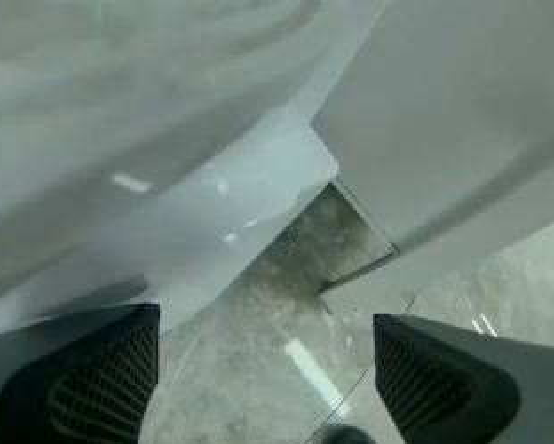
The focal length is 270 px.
* **real distance pixel (284, 437) to pixel (395, 2):** 61.5 cm
* **nearer item, pixel (386, 324) vs pixel (284, 437):** pixel (386, 324)
* **pixel (231, 347) z distance from camera:** 41.9 cm
* **pixel (395, 2) depth (from camera):** 21.6 cm
* **more remote of pixel (471, 386) and pixel (309, 430):** pixel (309, 430)
